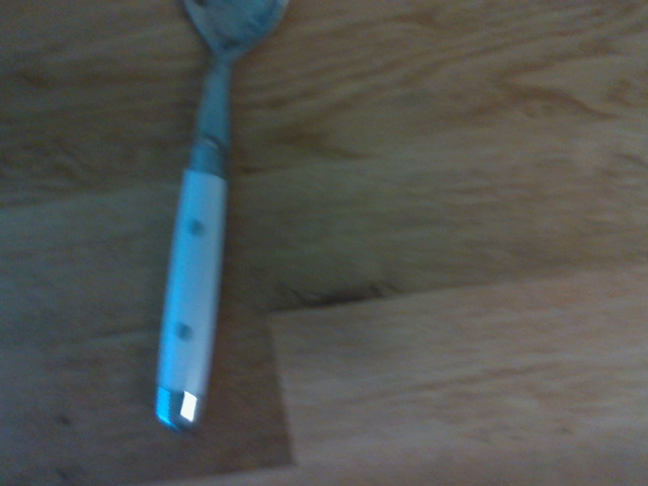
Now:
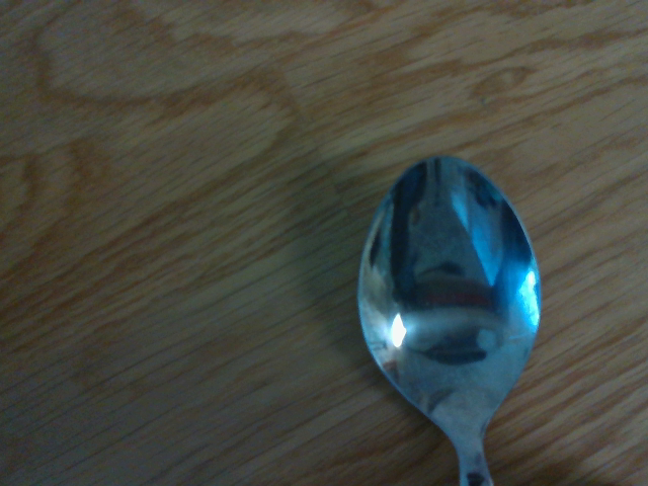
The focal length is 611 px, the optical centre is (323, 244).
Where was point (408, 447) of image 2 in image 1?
[191, 61]
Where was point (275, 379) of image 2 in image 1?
out of view
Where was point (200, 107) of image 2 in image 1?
out of view
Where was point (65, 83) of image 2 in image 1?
out of view
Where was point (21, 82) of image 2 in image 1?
out of view
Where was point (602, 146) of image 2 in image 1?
out of view
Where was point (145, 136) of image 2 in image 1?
out of view
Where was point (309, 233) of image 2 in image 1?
out of view
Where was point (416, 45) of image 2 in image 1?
out of view
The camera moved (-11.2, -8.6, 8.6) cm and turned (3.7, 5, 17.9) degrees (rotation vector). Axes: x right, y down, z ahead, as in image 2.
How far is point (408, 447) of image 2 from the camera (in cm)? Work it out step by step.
Same point in image 1: (191, 61)
Lens distortion: small
With the camera's turn undone = (191, 61) rotated by (-3.7, -5, -17.9) degrees = (92, 156)
Disparity in x = 92 - 408 = -316 px
Pixels from centre = 92 - 323 = -231 px
Depth = (focal length * move right - pixels from centre * move ahead) / disparity = (611 * (-11.2) - (-231) * 8.6) / (-316) = (-6843.2 - (-1986.6)) / (-316) = -4856.6 / (-316) = 15.4 cm
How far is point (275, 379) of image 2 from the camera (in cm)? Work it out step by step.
Same point in image 1: out of view, so can't triangulate
Depth ~ 15.9 cm
